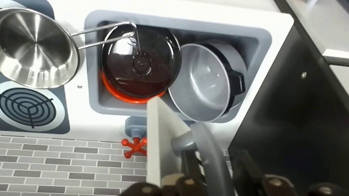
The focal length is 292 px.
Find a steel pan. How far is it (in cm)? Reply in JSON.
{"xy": [29, 49], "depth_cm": 39.6}
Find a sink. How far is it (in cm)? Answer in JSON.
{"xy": [260, 43], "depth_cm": 40.7}
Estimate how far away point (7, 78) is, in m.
0.40
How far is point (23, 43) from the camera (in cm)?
39.1
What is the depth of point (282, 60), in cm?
41.1
